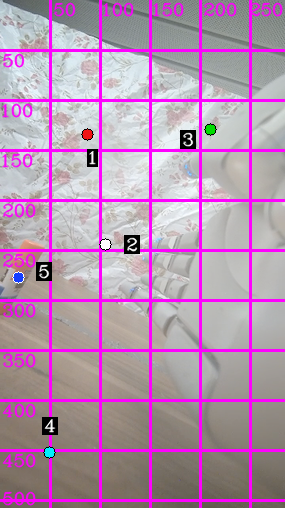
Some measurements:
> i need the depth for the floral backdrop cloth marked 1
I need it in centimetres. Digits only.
59.5
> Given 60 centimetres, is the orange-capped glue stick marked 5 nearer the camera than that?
Yes.
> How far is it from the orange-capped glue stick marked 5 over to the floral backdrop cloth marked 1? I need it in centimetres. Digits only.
55.6
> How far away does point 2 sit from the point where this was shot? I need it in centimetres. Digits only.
57.7
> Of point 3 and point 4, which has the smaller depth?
point 4
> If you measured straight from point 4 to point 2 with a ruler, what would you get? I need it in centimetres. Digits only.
48.9
